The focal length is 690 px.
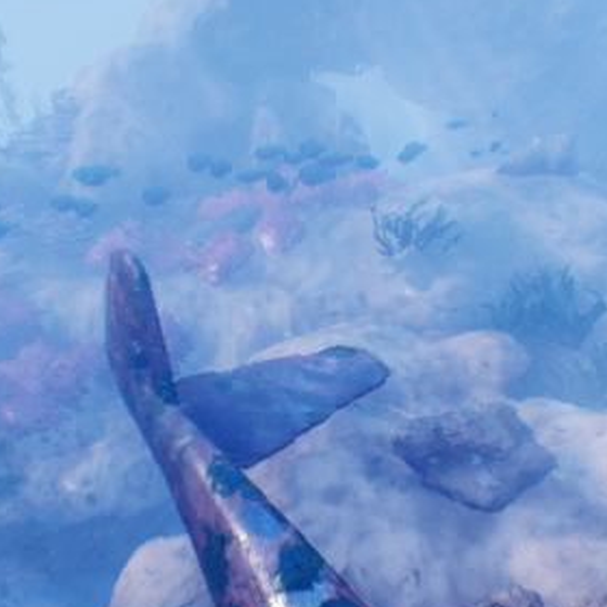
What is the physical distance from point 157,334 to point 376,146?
117ft

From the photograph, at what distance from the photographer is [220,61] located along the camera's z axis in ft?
68.6

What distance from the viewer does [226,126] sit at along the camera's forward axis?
19881 mm

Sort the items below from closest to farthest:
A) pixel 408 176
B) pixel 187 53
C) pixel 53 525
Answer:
pixel 53 525 < pixel 187 53 < pixel 408 176

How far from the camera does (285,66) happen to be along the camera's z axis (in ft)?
70.1

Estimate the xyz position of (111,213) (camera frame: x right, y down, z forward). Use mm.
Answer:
(-4917, -2224, 17969)

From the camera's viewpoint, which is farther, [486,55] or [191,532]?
[486,55]

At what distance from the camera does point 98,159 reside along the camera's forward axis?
1837cm

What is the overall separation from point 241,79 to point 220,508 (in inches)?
700

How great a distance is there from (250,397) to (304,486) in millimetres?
1327

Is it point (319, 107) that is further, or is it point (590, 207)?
point (319, 107)

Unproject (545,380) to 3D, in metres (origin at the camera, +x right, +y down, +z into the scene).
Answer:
(3.83, 1.26, 10.95)

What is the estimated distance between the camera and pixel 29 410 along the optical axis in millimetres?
13278

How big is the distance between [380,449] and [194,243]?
28.9 ft

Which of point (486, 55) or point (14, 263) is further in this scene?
point (486, 55)

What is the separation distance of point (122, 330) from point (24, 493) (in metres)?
5.92

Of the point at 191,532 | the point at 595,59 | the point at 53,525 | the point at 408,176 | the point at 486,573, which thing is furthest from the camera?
the point at 408,176

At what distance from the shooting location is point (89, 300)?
15148 millimetres

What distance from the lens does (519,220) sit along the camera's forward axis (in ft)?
48.9

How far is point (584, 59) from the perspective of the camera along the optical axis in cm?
2241

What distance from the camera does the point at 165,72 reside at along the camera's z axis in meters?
19.7

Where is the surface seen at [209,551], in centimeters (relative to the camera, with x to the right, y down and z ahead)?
(-75, 198, 536)

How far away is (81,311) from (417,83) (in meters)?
17.0
